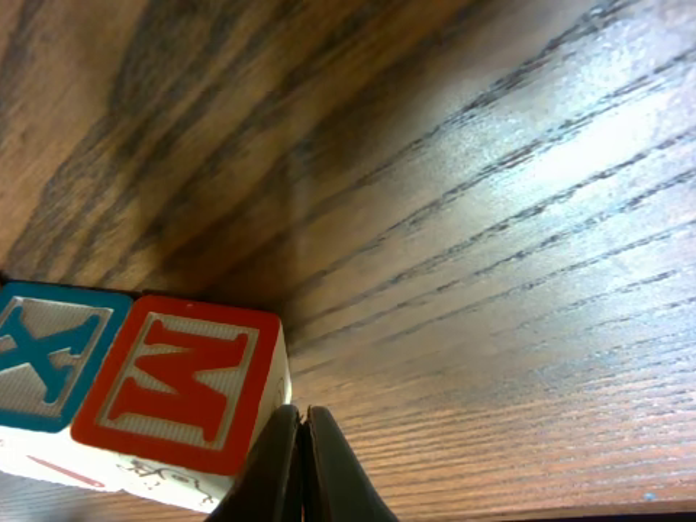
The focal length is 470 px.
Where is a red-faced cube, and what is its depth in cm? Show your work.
Location: (190, 389)
Endpoints: (137, 494), (234, 307)
Apparent size = sqrt((234 - 137)^2 + (494 - 307)^2) = 211 px
Real size ≈ 3.8 cm
Distance from the camera = focal length * real size / apparent size = 470 * 3.8 / 211 = 8.5 cm
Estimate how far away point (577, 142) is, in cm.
5.8
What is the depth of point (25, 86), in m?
0.063
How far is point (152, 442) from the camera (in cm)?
7.5
